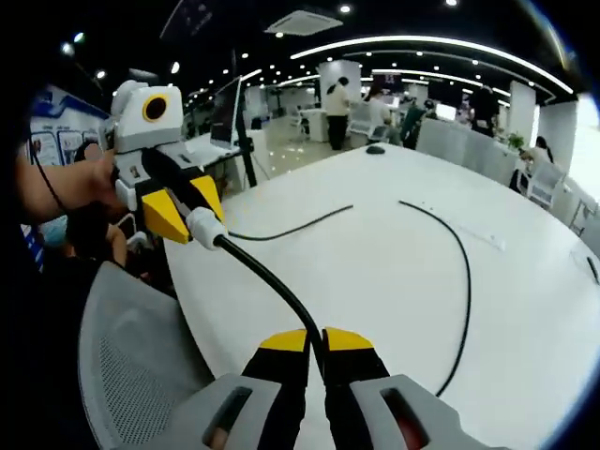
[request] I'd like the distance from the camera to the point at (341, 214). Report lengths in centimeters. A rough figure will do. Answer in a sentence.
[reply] From where the picture was taken, the point at (341, 214) is about 48 centimeters away.
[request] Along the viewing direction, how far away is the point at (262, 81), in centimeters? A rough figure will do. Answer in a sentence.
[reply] The camera sees the point at (262, 81) at a depth of 462 centimeters.
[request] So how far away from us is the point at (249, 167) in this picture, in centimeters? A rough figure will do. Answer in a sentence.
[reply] The point at (249, 167) has a depth from the camera of 76 centimeters.
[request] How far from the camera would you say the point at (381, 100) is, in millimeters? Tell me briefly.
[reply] The point at (381, 100) sits 2670 millimeters from the camera.
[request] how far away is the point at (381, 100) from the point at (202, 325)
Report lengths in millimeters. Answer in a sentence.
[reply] A straight line from the point at (202, 325) to the point at (381, 100) would be 3684 millimeters long.
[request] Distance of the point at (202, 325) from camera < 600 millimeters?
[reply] Yes
